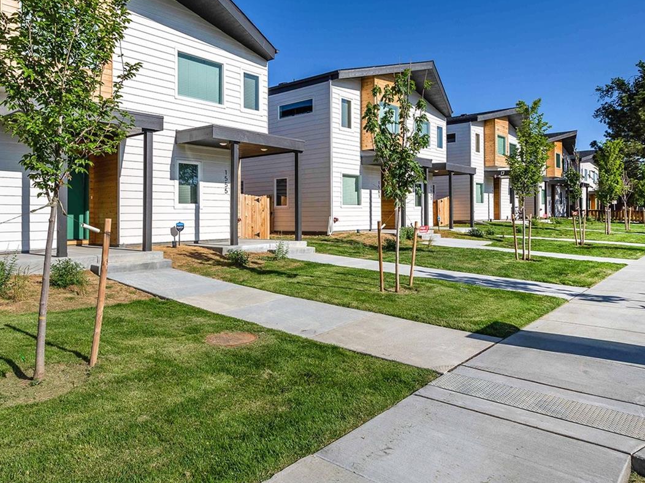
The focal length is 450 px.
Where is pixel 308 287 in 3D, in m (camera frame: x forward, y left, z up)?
(9.50, 0.30, -0.95)

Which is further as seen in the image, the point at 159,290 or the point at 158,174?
the point at 158,174

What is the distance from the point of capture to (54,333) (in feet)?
20.0

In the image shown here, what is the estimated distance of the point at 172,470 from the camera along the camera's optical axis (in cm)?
307

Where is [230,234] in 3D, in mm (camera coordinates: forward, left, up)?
(13530, 2752, 235)

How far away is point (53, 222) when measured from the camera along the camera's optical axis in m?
4.73

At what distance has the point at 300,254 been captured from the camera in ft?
46.5

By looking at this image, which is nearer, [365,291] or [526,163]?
[365,291]

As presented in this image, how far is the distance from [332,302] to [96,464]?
5427mm

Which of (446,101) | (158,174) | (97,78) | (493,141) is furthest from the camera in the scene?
(493,141)

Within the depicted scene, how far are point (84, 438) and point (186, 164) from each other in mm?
11432

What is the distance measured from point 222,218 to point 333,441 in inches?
486

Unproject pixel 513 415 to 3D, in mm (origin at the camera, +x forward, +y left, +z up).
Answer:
(3952, -1622, -1479)

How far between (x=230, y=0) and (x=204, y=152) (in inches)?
187

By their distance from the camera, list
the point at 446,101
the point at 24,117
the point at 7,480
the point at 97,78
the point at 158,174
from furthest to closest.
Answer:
1. the point at 446,101
2. the point at 158,174
3. the point at 97,78
4. the point at 24,117
5. the point at 7,480

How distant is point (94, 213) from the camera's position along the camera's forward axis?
13.2 meters

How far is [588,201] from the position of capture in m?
54.0

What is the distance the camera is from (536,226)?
29.6 metres

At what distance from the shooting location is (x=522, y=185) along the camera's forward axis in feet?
47.7

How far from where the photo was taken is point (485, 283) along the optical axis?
10.6 m

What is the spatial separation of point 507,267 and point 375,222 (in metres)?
9.38

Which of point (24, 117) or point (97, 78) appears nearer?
point (24, 117)

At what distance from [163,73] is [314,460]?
12871 mm
